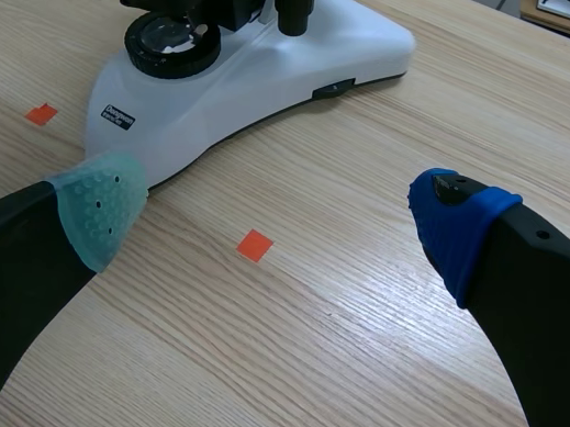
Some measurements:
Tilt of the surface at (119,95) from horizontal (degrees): 25
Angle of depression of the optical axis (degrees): 61
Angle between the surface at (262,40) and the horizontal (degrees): 23
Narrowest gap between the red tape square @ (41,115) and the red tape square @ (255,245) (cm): 19.6
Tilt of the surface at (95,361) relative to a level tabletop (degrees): 0
